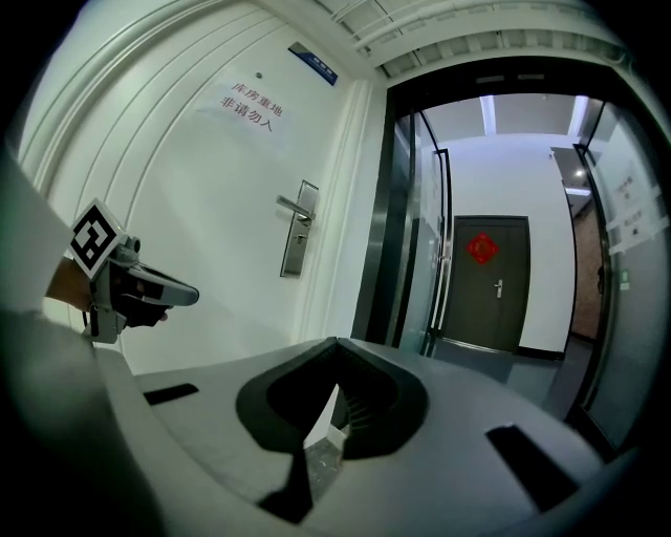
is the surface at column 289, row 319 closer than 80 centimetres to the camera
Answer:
yes
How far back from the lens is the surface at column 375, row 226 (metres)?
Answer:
0.753 metres
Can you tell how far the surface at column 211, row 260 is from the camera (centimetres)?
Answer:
33.9 centimetres
